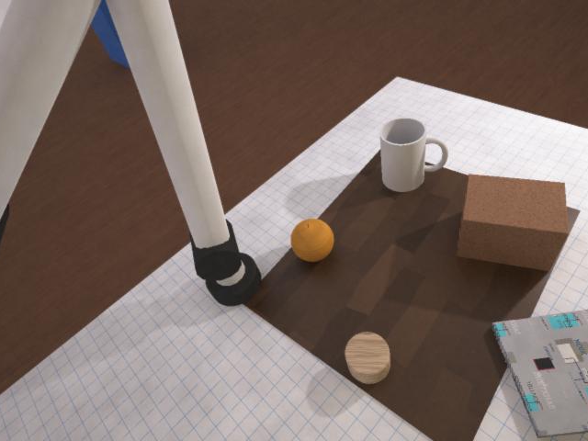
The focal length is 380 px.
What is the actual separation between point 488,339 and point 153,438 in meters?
0.442

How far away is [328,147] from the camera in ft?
2.609

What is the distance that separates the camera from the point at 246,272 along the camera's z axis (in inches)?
22.92

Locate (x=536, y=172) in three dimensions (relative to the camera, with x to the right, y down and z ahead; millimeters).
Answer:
(412, -82, 634)

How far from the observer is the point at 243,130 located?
2125 millimetres

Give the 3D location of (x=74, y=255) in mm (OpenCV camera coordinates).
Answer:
(-983, 159, 1751)

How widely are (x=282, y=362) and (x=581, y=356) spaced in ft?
1.179

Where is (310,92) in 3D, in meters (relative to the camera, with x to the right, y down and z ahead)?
(0.097, -0.756, 2.244)

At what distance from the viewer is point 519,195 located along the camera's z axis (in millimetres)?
505

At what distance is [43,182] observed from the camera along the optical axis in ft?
7.238

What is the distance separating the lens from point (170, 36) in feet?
1.079

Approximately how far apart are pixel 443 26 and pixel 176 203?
2.017 meters

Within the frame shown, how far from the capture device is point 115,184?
2048 mm

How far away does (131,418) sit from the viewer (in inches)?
20.18

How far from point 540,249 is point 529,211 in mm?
52

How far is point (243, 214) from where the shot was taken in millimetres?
718
